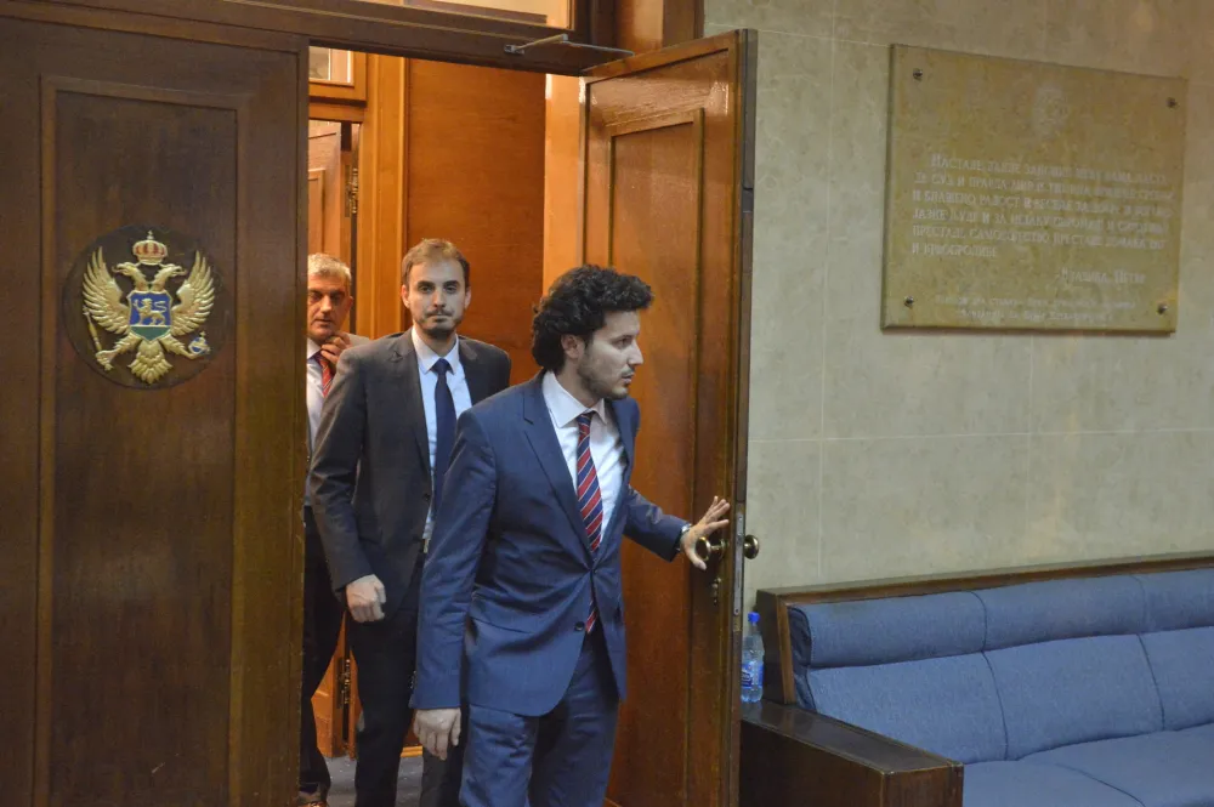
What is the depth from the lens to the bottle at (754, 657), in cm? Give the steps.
Edge pixels: (754, 611), (751, 703)
Actual span across the view ≈ 25.1 cm
Apparent span = √((754 − 751)² + (703 − 611)²) = 92 px
Focal length ≈ 1680 px
Depth = focal length × actual span / apparent span = 1680 × 25.1 / 92 = 458.3 cm
